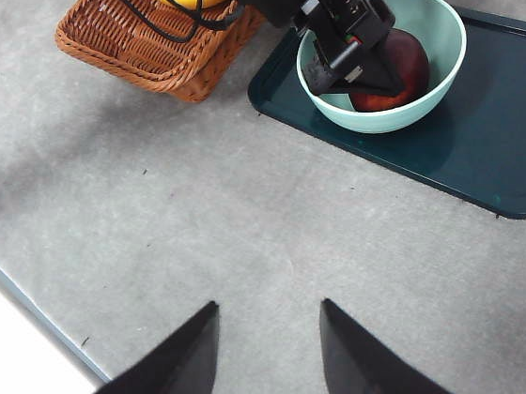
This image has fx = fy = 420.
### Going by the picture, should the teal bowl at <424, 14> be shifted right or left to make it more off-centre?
Right.

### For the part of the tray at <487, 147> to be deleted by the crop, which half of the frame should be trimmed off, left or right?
Right.

